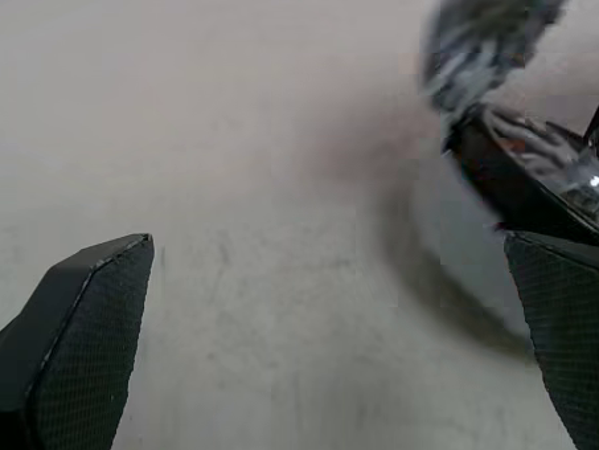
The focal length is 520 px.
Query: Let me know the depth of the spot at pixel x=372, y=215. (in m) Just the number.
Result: 0.200
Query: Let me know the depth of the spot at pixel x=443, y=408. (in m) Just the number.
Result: 0.153
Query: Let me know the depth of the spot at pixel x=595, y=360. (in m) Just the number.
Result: 0.077
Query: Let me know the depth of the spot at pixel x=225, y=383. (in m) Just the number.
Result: 0.150
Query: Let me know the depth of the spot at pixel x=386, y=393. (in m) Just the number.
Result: 0.154
